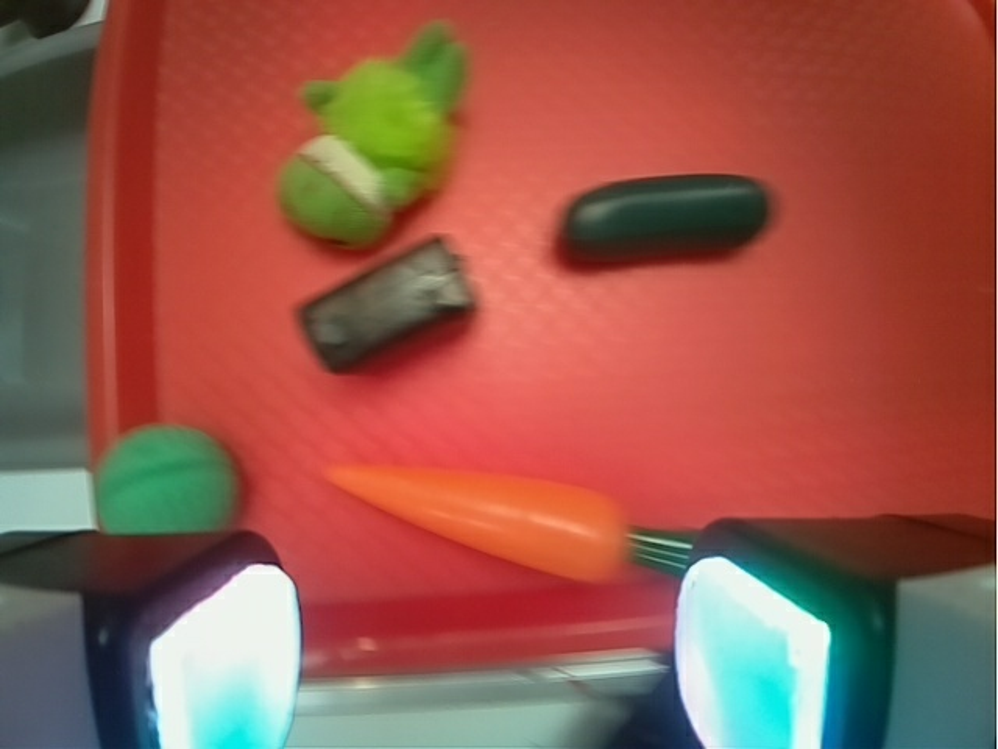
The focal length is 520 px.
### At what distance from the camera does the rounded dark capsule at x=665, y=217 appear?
6.6 in

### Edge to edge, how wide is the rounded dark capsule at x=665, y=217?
1.0 in

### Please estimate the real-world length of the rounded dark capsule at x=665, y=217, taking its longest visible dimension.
2.9 in

